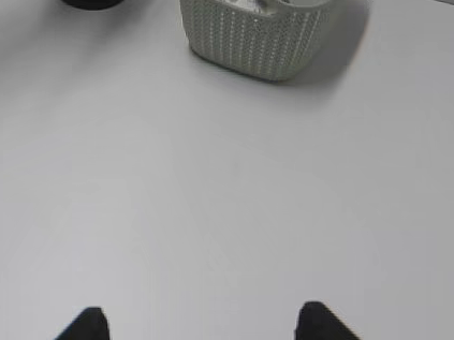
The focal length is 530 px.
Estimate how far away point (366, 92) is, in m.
0.513
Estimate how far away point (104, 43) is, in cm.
52.8
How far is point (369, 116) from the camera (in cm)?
49.5
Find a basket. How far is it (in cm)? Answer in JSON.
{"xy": [267, 42], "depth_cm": 47.1}
